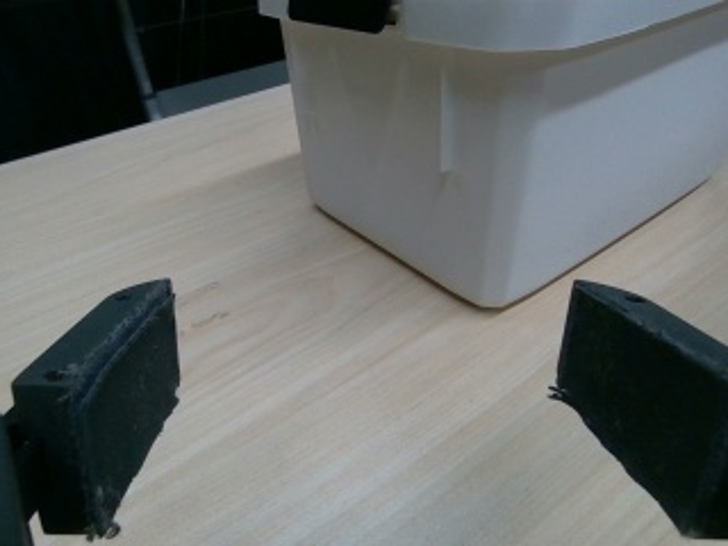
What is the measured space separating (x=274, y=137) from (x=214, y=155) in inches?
2.22

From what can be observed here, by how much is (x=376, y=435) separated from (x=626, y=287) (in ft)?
0.49

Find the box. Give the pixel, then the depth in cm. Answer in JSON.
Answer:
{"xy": [547, 146], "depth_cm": 20.7}

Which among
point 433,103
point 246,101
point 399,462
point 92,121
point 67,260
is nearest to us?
point 399,462

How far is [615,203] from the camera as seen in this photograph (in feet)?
0.88

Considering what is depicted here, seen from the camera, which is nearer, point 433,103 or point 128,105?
point 433,103

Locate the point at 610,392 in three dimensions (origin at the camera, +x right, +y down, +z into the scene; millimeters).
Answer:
(43, 21, 90)

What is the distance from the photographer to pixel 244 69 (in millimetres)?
1443

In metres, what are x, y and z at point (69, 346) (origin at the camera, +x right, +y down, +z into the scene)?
(-0.044, 0.011, 0.070)

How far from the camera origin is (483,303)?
0.24 meters

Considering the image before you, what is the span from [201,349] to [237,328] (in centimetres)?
2.1

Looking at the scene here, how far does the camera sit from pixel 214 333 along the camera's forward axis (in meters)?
0.24

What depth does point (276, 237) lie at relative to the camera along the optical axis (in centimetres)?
31.1

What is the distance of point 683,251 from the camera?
276 millimetres

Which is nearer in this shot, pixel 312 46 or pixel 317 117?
pixel 312 46

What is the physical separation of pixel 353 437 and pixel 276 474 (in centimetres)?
3.3

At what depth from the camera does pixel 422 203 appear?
9.63 inches

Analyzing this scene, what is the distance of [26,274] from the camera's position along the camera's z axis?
294mm
